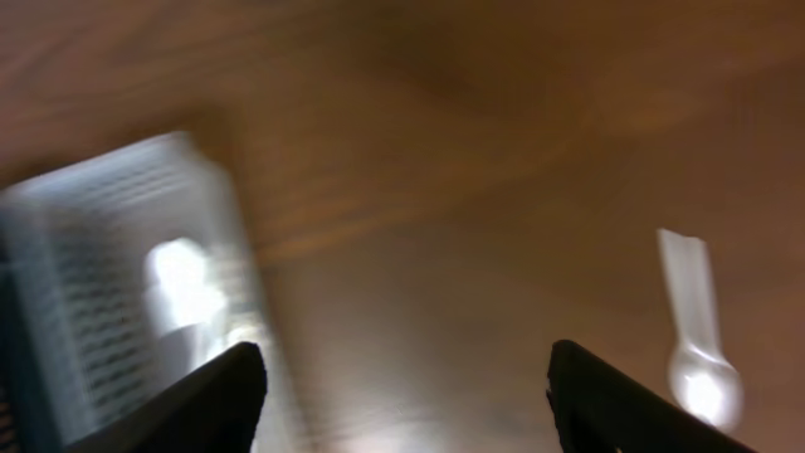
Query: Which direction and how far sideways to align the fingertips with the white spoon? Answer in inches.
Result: That's 10.8 inches to the right.
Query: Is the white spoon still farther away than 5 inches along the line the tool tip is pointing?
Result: Yes
